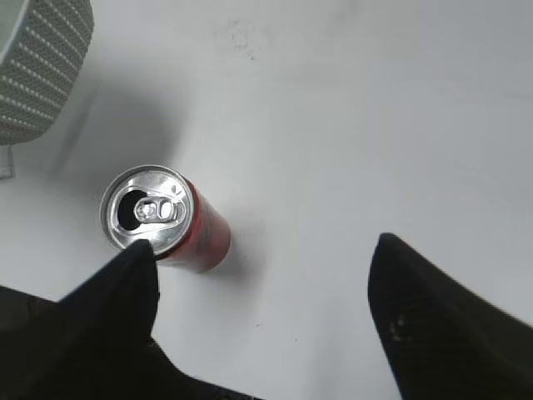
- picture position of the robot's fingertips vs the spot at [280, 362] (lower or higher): higher
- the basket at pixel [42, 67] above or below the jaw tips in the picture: above
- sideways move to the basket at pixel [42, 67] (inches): left by 5
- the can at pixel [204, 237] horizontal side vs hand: left
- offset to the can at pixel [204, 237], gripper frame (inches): left by 1, then down by 3, then forward by 5
